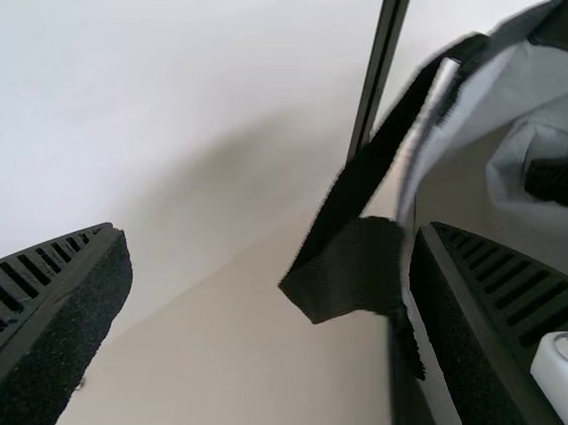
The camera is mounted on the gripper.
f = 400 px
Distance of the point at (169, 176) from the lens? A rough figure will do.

0.33 m

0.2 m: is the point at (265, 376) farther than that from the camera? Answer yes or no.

yes

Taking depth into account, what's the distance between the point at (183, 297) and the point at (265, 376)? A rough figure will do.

0.14 m

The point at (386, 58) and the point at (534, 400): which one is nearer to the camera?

the point at (534, 400)

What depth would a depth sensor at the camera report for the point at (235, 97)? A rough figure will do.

0.32 m

